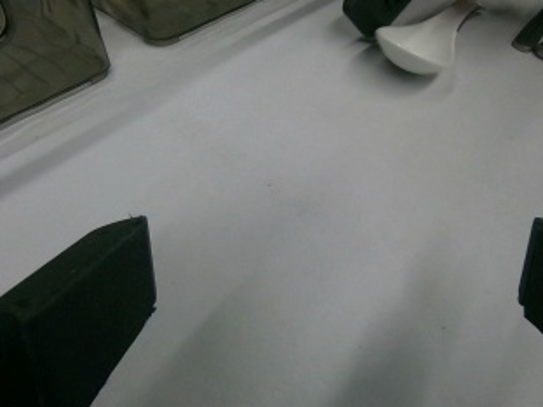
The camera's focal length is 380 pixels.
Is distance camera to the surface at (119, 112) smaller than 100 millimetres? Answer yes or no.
no
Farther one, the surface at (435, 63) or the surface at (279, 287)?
the surface at (435, 63)
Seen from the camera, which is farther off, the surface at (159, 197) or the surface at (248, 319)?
The surface at (159, 197) is farther.
